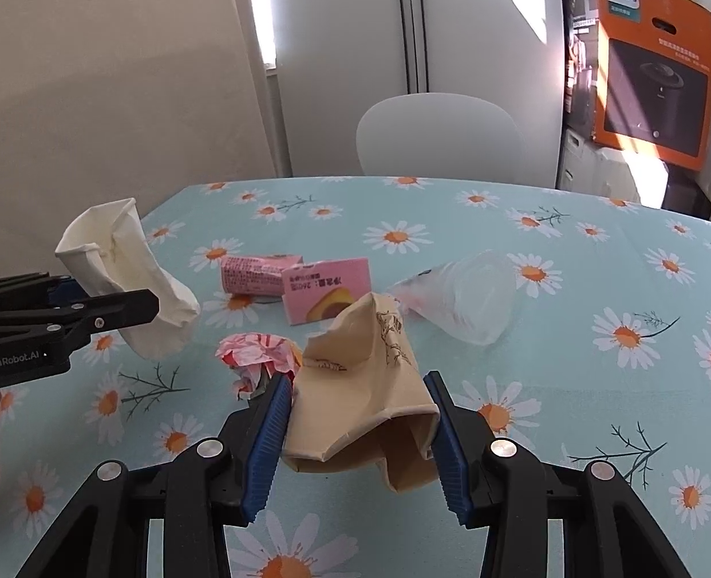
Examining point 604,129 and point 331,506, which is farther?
point 604,129

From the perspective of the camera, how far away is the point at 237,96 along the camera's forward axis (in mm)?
669

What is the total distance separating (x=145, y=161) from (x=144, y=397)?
0.42m

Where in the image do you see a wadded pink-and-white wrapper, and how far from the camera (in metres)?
[258, 350], 0.172 metres

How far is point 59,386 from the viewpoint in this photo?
209 mm

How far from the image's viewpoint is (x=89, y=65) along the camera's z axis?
305mm

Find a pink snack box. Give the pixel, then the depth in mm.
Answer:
[326, 296], 243 mm

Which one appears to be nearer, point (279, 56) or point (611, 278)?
point (611, 278)

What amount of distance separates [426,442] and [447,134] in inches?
31.27

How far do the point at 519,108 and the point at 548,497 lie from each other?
1.20 meters

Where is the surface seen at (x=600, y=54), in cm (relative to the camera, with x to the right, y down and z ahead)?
(62.4, -59.7, 57.5)

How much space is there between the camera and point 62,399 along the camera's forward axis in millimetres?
198

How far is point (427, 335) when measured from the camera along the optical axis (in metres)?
0.23

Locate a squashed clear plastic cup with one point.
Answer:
[464,293]

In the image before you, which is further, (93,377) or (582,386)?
(93,377)

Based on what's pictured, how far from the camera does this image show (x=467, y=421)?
3.51 inches

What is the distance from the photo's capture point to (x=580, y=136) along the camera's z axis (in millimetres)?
836

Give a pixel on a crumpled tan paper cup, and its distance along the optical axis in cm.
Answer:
(363,404), 10.8 cm

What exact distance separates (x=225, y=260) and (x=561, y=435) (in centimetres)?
26.3

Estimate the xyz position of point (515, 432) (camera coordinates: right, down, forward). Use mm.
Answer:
(86, 76, 163)

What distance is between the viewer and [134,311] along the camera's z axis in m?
0.16
